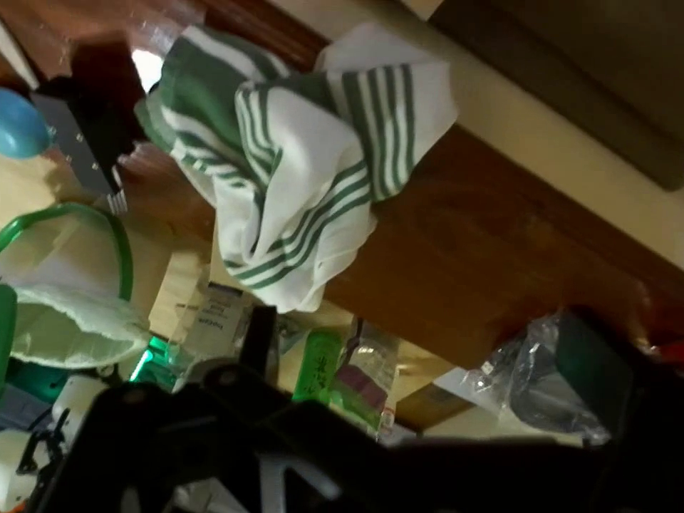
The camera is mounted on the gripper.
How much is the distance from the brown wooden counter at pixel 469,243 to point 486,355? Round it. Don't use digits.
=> Twenty centimetres
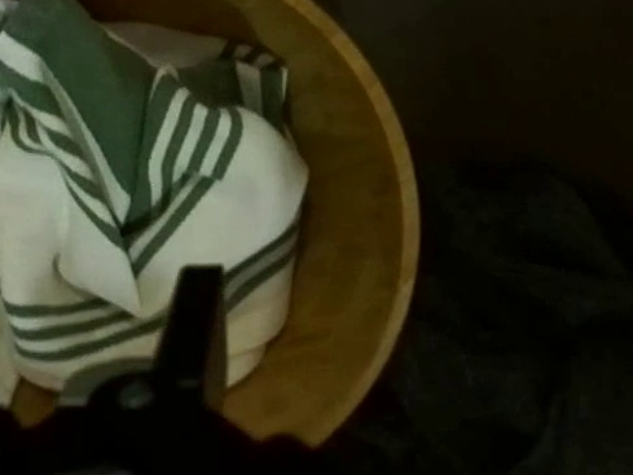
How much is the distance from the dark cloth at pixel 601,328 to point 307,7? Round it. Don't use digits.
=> Twenty-five centimetres
